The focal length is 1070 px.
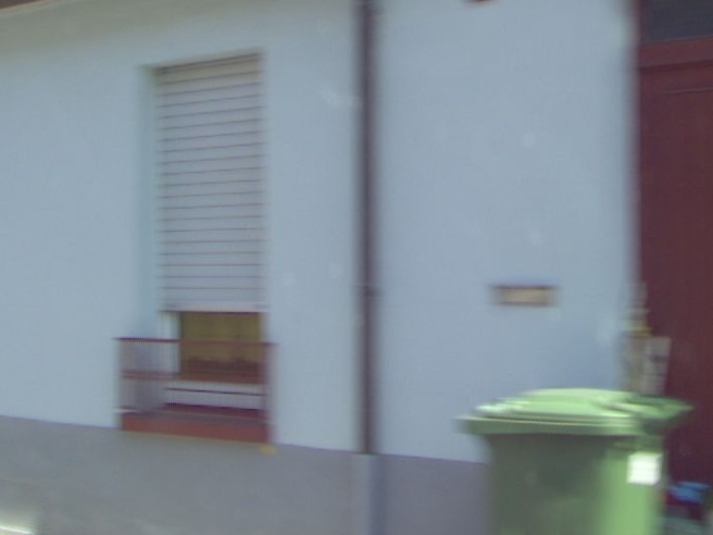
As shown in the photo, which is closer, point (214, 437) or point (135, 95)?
point (214, 437)

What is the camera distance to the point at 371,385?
4.85m

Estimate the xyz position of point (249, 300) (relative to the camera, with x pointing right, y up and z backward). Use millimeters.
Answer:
(-543, -166, -5620)

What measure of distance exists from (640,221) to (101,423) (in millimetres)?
3179

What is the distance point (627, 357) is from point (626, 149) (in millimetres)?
845

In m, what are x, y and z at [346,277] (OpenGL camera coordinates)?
(-0.04, -0.05, -5.06)

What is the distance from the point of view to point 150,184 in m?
5.97

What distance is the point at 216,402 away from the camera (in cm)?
569

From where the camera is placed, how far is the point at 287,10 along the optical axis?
5.26 metres

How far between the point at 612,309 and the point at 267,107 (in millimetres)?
2021

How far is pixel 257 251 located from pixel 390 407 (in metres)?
1.17

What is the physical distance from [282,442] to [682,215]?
217cm

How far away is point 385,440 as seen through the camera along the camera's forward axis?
490 centimetres

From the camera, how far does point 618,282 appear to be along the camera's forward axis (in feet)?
14.4

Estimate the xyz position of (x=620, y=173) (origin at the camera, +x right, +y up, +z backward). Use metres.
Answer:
(1.11, 0.38, -4.40)

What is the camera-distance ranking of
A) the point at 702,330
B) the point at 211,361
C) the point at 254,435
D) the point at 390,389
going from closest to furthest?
the point at 702,330 < the point at 390,389 < the point at 254,435 < the point at 211,361

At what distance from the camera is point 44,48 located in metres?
6.37

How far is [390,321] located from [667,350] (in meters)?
1.27

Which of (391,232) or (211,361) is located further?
(211,361)

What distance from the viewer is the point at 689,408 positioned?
12.7 ft

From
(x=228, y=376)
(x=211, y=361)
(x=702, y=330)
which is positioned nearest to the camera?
(x=702, y=330)

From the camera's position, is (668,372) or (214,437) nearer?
(668,372)

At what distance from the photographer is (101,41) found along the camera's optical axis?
606 cm
